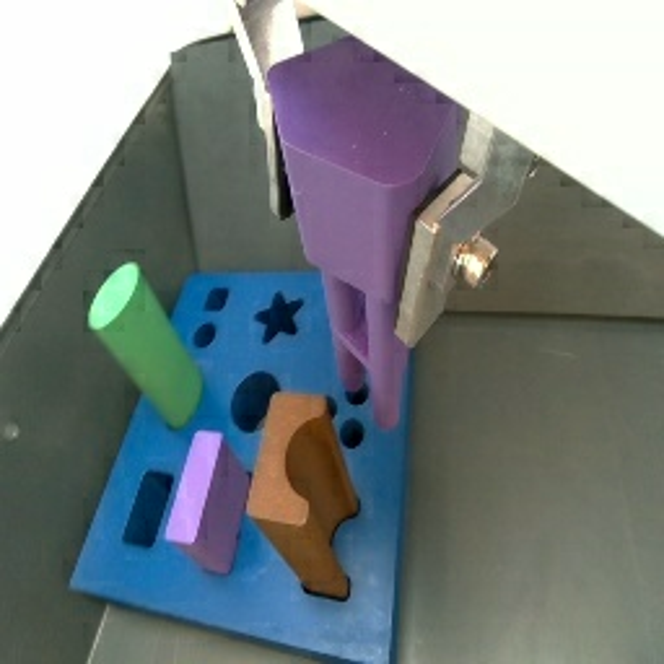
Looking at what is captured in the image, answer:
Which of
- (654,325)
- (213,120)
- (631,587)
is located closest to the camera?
(631,587)

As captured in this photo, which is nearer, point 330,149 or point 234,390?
point 330,149

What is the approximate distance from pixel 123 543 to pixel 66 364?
0.117m

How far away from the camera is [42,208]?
38.3cm

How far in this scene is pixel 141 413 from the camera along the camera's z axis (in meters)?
0.348

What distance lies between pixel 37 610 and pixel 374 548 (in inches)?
9.63

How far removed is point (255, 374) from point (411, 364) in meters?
0.130

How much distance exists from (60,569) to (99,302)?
0.532ft

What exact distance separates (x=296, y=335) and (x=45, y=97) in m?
0.330

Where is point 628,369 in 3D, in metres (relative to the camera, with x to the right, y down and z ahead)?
(0.247, 0.021, 0.325)

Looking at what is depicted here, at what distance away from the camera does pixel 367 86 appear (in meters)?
0.126

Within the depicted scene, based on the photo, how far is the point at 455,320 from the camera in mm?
384

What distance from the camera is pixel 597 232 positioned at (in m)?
0.335

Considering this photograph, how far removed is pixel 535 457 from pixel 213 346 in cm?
27.5

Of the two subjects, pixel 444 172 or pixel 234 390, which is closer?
pixel 444 172

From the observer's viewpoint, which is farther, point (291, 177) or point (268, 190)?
point (268, 190)

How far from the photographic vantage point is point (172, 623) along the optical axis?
311 mm

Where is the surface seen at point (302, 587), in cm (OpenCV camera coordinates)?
(-1.4, 12.0, 25.5)

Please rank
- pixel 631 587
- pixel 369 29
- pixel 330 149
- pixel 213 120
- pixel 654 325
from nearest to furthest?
pixel 369 29
pixel 330 149
pixel 631 587
pixel 654 325
pixel 213 120

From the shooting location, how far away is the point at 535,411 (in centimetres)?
32.7

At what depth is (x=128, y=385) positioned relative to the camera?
0.374m

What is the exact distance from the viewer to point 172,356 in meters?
0.308

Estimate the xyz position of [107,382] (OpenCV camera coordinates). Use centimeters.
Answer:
(-19.1, 3.2, 35.5)
